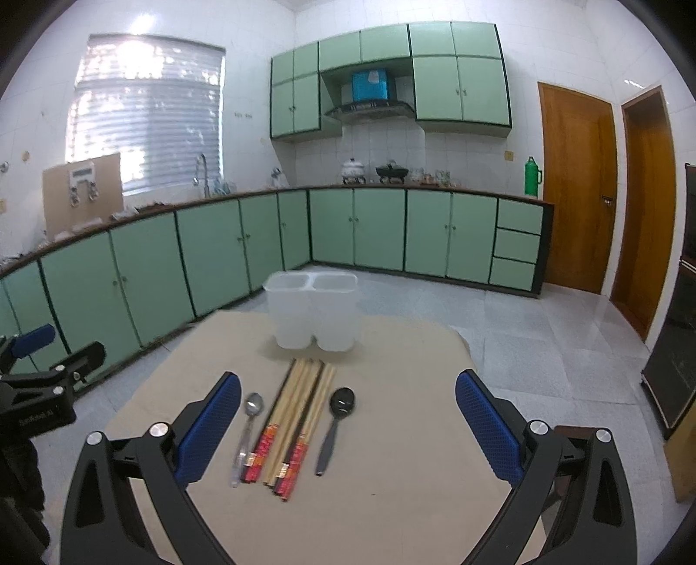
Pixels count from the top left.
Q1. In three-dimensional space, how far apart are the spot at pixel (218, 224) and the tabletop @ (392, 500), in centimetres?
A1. 175.4 cm

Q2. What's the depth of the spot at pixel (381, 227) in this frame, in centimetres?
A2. 222.7 cm

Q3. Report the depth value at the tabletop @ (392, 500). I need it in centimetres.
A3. 21.2 cm

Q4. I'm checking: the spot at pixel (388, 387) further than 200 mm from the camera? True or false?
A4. true

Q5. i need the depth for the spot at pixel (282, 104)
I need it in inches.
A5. 87.5 in

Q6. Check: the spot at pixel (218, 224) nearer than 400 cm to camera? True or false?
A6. true

